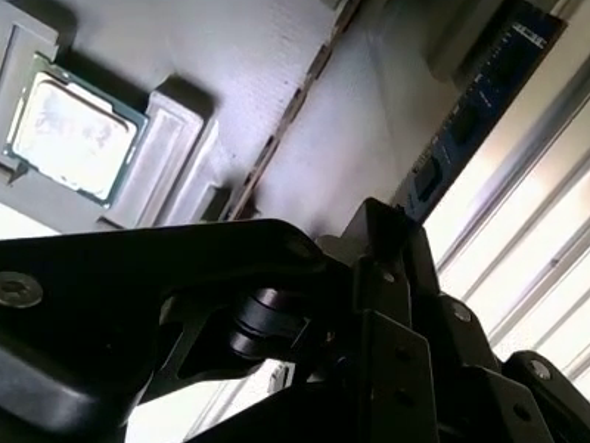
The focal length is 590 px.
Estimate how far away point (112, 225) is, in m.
0.203
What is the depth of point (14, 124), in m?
0.181
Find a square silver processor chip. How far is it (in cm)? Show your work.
Location: (73, 136)
Endpoints: (23, 111), (126, 163)
Size in the image = √((126 - 23)² + (163 - 111)²) = 115 px
Actual size ≈ 3.4 cm
Distance = focal length × actual size / size in the image = 590 × 3.4 / 115 = 17.4 cm
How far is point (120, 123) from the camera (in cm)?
18.0
